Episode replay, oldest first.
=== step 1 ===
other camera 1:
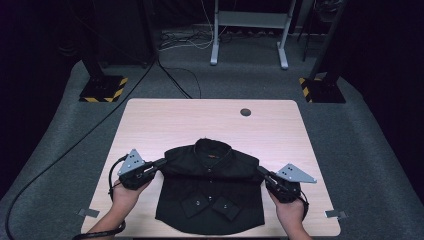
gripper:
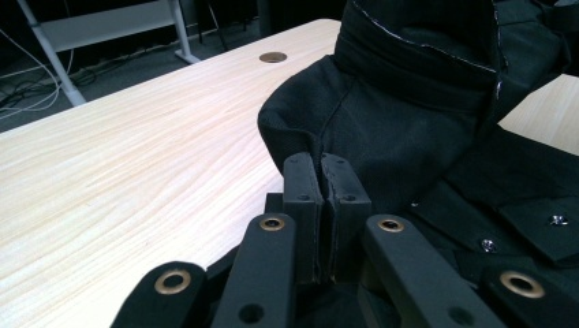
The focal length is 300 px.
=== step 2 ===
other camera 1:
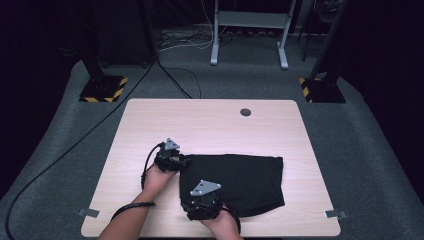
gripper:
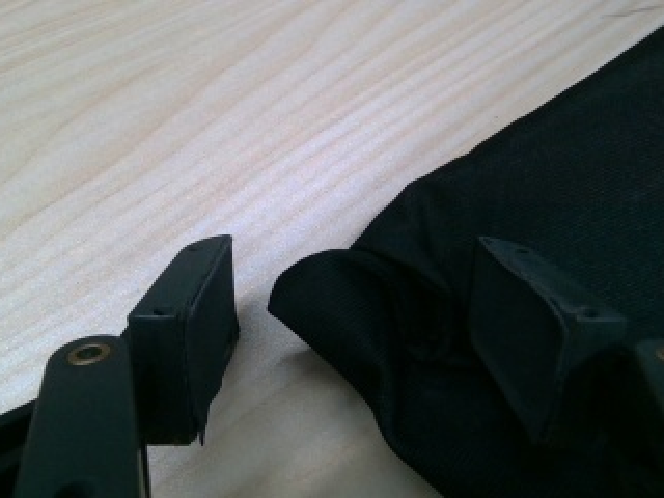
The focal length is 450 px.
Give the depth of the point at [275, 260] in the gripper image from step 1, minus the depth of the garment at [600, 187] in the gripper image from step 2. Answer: -5.3 cm
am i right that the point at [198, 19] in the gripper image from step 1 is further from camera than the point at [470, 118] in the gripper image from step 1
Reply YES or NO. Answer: YES
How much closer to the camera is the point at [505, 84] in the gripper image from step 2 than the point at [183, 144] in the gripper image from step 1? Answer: 18.5 cm
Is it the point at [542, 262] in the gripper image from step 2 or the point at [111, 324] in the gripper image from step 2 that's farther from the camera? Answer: The point at [111, 324] in the gripper image from step 2
